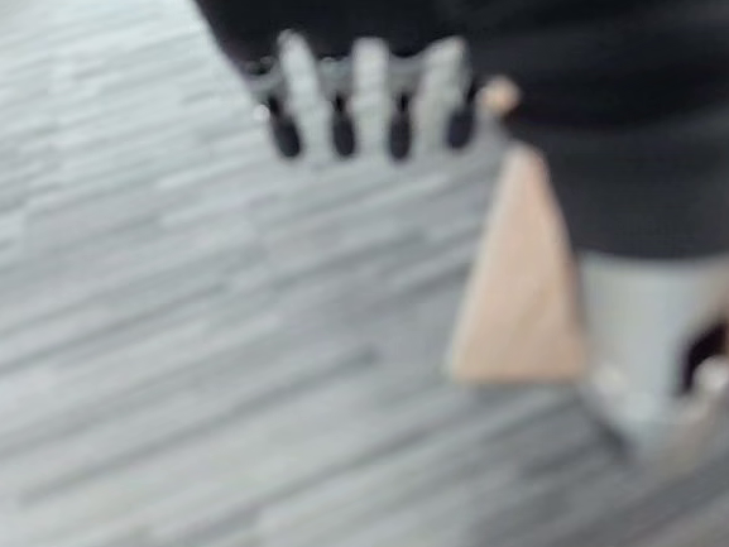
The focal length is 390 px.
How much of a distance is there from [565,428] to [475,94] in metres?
0.386

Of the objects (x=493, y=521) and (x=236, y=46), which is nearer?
(x=236, y=46)

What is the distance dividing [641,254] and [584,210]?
0.022m

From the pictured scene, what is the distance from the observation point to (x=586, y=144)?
76mm

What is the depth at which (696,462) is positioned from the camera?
1.142 feet

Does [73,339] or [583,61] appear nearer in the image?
[583,61]

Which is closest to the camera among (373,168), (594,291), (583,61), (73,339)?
(583,61)

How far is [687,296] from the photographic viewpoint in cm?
10.7

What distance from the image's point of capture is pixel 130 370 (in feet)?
1.637

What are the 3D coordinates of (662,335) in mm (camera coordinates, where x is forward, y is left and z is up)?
(125, -98, -20)

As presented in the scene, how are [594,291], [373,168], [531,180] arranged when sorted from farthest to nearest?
1. [373,168]
2. [531,180]
3. [594,291]

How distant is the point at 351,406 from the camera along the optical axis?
42.8cm

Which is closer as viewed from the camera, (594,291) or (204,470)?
(594,291)

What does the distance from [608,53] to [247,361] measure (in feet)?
1.547

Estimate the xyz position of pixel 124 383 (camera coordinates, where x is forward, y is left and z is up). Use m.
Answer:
(0.489, 0.293, -0.136)

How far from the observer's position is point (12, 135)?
872mm

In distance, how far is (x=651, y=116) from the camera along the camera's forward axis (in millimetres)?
90

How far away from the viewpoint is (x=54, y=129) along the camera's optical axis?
861 mm

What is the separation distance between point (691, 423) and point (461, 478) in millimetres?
253

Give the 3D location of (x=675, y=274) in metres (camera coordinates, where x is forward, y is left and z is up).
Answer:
(0.103, -0.083, 0.000)

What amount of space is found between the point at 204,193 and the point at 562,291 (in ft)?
1.953

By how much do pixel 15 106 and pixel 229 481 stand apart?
1023 mm

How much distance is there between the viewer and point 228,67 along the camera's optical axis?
0.913 meters
